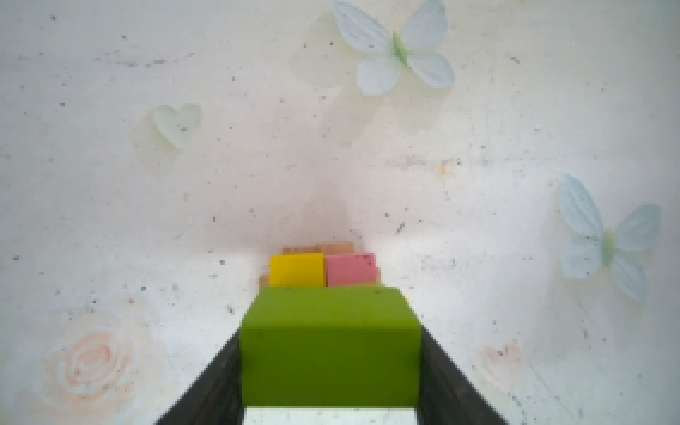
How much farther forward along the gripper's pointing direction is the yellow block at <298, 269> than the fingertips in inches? Roughly 1.5 inches
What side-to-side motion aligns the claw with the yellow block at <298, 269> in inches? Left 0.7 inches
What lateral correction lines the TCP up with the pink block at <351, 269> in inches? Right 0.5 inches
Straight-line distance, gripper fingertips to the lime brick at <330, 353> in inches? Roughly 0.6 inches
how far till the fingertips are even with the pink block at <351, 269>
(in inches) Roughly 1.6 inches
